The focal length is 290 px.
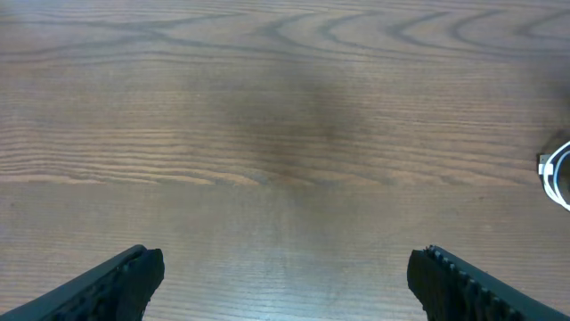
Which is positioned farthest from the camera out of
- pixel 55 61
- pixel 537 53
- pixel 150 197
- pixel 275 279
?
pixel 55 61

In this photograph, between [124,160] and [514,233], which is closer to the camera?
[514,233]

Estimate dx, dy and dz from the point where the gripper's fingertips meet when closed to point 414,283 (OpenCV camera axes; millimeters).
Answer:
(42, 6, -2)

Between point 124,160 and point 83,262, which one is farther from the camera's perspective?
point 124,160

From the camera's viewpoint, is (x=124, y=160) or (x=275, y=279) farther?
(x=124, y=160)

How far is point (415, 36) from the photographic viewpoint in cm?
45.0

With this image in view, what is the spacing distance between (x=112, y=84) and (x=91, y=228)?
0.22 m

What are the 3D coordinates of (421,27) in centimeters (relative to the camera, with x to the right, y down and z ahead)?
(21.3, -21.2, 45.5)

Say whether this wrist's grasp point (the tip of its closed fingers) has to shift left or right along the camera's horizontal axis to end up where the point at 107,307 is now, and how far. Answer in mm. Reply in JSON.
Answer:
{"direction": "left", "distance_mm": 42}

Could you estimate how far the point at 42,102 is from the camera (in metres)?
0.44

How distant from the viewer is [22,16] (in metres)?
0.49

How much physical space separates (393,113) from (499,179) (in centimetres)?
16.1

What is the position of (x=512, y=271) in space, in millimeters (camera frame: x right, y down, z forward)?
(270, 133, 343)

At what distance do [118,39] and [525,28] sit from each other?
0.65 m

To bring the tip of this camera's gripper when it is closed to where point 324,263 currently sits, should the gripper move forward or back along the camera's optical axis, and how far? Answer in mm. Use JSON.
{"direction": "forward", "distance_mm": 258}

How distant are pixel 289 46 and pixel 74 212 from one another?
388 millimetres

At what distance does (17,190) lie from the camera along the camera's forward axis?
397 millimetres

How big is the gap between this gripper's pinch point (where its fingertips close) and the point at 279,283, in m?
0.28

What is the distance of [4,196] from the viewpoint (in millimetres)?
395

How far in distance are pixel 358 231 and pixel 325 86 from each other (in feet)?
0.70

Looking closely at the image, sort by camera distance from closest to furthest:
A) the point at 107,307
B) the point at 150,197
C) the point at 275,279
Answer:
the point at 107,307 < the point at 275,279 < the point at 150,197

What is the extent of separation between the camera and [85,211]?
38.4 cm

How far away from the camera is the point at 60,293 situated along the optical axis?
6.4cm

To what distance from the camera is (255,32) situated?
0.46 meters

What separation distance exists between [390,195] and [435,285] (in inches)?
12.22

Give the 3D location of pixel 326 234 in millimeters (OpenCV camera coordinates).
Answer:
(49, 93, 364)

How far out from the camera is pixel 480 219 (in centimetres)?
36.3
